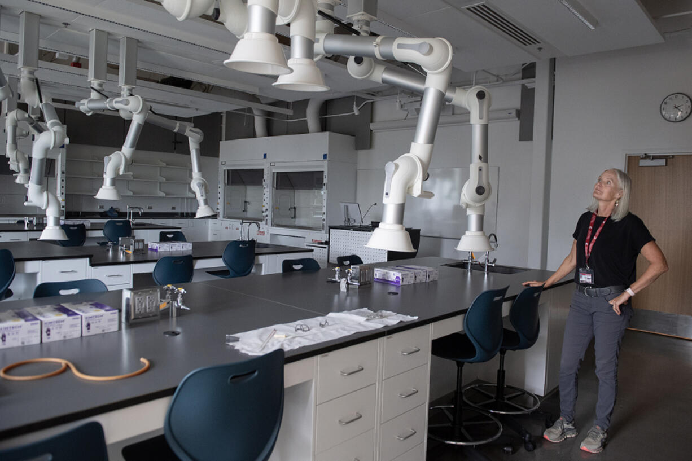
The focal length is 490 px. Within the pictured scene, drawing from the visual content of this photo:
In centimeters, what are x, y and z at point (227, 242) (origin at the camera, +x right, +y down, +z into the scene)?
(-139, 14, 566)

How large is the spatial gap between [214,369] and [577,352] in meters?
2.24

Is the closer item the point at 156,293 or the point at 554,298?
the point at 156,293

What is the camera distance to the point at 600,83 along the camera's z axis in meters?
5.42

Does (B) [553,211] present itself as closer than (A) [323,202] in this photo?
Yes

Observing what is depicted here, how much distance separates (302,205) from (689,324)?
5.95 m

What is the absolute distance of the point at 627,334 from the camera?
209 inches

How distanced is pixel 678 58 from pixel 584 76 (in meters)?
0.89

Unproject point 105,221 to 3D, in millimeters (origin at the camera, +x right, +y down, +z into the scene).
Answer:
(-4339, -163, 8750)

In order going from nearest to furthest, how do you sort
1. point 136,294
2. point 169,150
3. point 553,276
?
point 136,294 < point 553,276 < point 169,150

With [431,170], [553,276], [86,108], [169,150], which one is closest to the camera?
[553,276]

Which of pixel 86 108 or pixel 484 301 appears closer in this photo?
pixel 484 301

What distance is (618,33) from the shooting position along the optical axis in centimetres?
440

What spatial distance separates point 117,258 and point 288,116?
5734 millimetres

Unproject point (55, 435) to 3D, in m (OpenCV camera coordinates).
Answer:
(-0.62, 0.44, 1.04)

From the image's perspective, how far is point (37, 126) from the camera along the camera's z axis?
4.39 m

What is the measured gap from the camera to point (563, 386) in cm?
286

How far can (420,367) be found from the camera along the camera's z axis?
2279 millimetres

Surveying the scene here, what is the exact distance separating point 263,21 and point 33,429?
1214 mm

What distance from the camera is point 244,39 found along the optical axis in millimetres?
1451

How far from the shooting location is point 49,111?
405cm

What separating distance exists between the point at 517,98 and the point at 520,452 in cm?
498

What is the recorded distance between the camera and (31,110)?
4.93 metres
